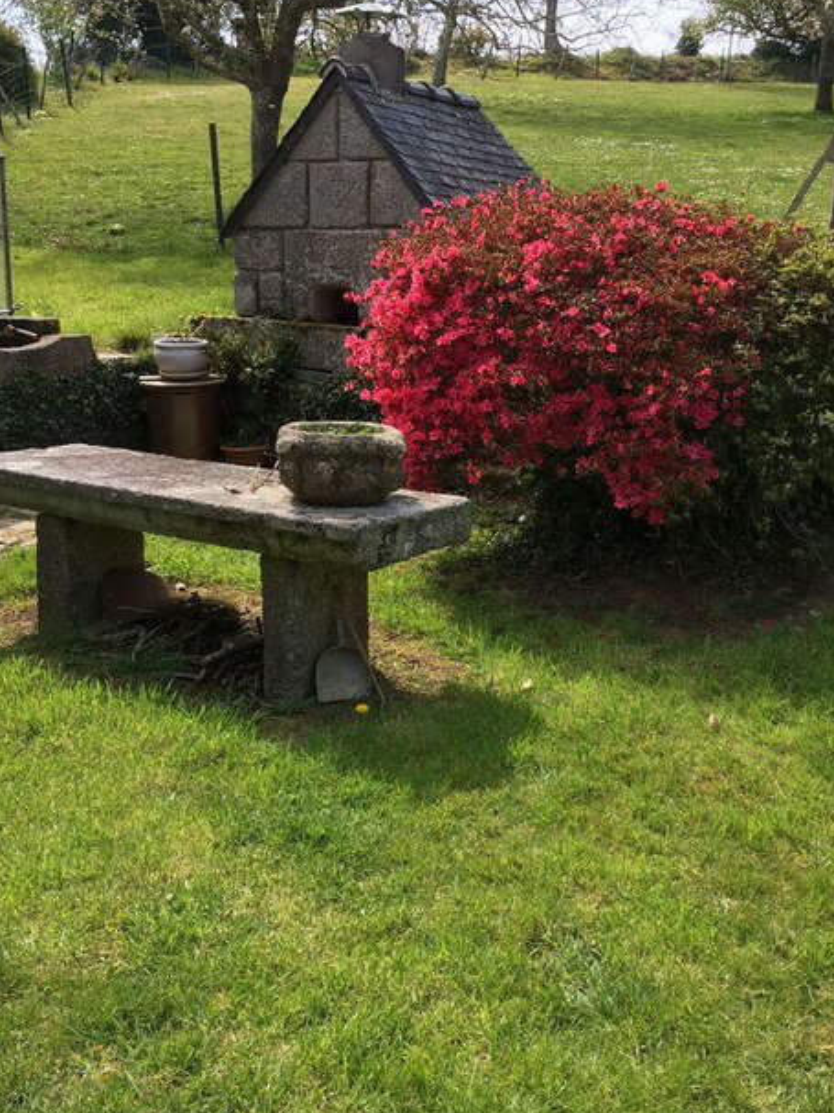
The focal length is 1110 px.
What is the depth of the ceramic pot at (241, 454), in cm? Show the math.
Edges: (221, 454), (267, 454)
Physical size ≈ 35.7 cm
Apparent size = 267 − 221 = 46 px
Distance = focal length × physical size ÷ apparent size = 1110 × 35.7 ÷ 46 = 861.5 cm
